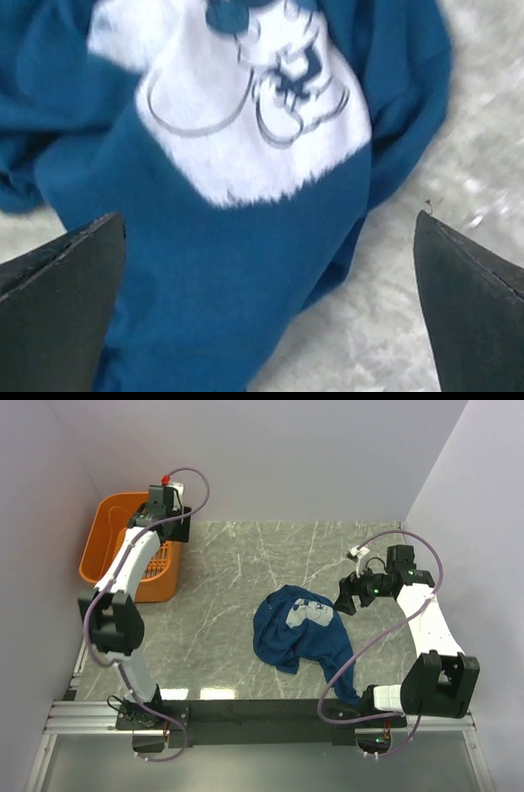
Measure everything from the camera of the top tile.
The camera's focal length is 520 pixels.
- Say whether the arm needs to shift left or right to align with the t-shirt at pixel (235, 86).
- Left!
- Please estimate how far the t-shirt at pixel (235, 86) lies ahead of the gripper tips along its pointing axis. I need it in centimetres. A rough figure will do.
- 9 cm from the fingertips.
